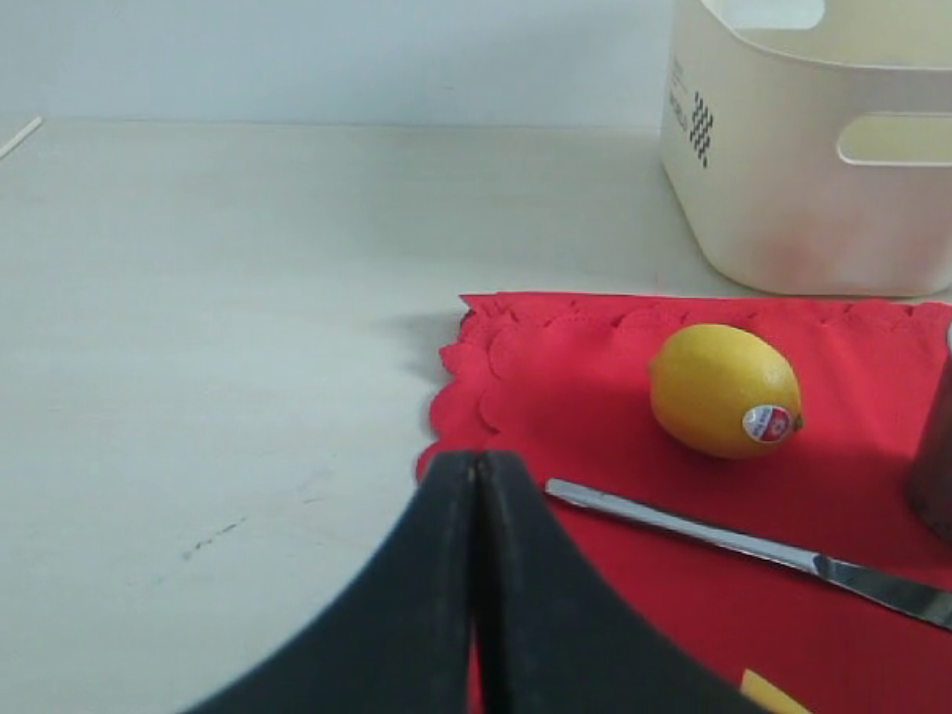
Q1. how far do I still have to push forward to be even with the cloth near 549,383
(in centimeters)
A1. about 26 cm

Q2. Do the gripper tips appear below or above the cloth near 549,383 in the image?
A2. below

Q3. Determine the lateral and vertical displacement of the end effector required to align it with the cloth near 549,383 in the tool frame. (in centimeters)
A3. 4 cm right; 11 cm down

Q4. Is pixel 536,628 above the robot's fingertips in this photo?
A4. no

